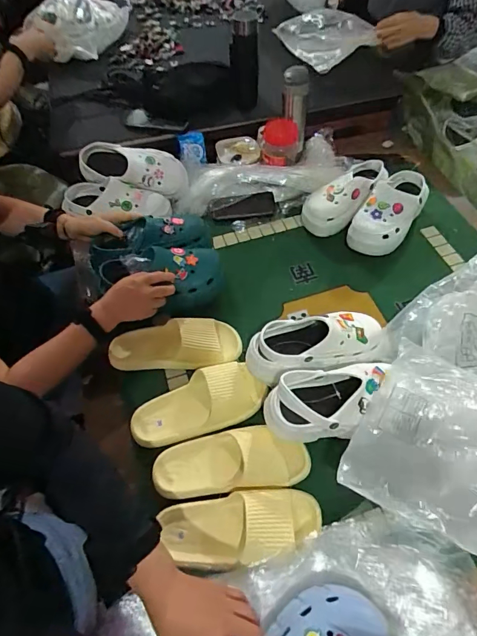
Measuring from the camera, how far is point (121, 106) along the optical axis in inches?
41.55

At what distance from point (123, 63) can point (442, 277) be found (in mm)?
1036

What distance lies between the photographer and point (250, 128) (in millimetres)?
1009

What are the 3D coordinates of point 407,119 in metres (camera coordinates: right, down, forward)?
(0.464, -0.546, 1.096)

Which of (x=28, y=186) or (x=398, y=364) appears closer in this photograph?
(x=398, y=364)

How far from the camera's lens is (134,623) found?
0.517 m

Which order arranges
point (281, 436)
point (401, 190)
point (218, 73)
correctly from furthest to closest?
point (218, 73), point (401, 190), point (281, 436)

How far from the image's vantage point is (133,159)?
90.7 centimetres

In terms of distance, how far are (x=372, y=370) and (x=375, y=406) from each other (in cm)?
6.5

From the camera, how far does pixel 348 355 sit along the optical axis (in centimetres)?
69.7

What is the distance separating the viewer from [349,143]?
3.636 feet

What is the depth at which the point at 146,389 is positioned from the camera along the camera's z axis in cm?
74.3

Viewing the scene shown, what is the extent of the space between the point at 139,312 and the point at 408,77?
975mm

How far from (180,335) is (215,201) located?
1.281 feet

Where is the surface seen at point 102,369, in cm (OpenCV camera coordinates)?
(-25.6, 9.8, 75.1)

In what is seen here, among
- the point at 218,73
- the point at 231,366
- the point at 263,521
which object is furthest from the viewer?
the point at 218,73

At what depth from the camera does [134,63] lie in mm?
1133

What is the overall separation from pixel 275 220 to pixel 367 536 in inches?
26.47

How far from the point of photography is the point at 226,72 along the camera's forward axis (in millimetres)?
1008

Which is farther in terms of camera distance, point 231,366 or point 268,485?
point 231,366

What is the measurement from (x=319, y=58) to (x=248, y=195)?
426 mm

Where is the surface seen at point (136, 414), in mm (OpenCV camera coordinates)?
(-175, 165, 683)

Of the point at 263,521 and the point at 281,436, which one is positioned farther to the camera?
the point at 281,436
